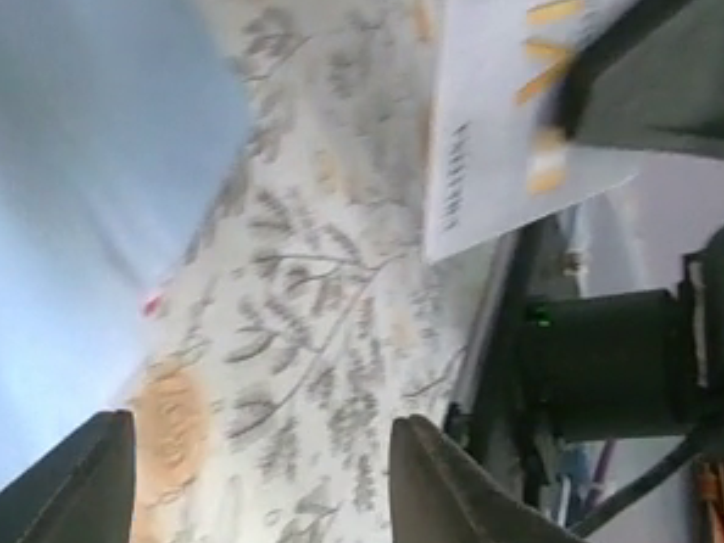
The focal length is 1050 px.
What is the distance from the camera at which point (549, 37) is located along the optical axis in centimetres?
16.5

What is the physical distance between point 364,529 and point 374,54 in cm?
16.9

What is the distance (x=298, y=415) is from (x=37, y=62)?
13.0cm

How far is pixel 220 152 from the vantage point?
254mm

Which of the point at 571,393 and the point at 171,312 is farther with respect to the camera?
the point at 571,393

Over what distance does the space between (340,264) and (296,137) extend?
0.141 feet

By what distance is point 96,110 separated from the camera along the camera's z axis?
0.710 feet

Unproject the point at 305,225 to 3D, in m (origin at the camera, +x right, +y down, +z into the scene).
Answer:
(-0.017, -0.014, 0.313)

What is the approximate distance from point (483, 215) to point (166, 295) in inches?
3.77

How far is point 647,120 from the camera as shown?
182 mm

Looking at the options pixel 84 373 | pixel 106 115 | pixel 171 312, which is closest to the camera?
pixel 84 373

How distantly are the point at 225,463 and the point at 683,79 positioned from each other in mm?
138

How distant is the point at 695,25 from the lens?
0.580 ft

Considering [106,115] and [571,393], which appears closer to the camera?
[106,115]

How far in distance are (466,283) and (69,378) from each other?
10.43 inches

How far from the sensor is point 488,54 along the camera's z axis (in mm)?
158

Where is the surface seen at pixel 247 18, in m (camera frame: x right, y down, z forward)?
(-0.033, -0.072, 0.298)

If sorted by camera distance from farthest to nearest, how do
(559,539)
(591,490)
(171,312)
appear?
(591,490), (171,312), (559,539)

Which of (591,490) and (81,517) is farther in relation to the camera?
(591,490)

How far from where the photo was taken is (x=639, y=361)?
1.412 feet

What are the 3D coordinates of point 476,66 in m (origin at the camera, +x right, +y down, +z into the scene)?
(0.017, -0.030, 0.157)

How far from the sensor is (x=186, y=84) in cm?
24.8

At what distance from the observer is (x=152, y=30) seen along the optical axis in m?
0.241
